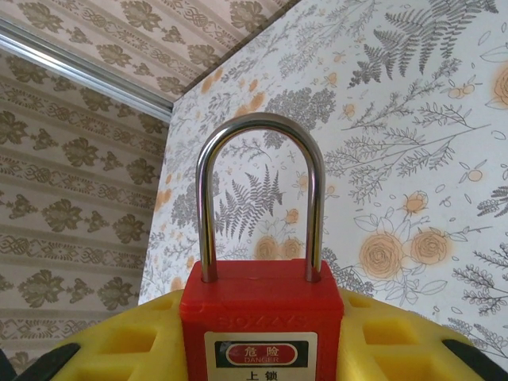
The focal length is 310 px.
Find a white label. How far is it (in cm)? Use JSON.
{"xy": [274, 356], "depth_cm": 7.6}
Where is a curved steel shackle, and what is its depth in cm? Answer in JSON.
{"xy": [258, 121], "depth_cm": 7.0}
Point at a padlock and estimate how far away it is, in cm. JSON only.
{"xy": [262, 319], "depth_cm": 7.2}
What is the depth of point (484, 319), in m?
0.208
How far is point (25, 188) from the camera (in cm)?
58.9
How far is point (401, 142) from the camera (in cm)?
28.8
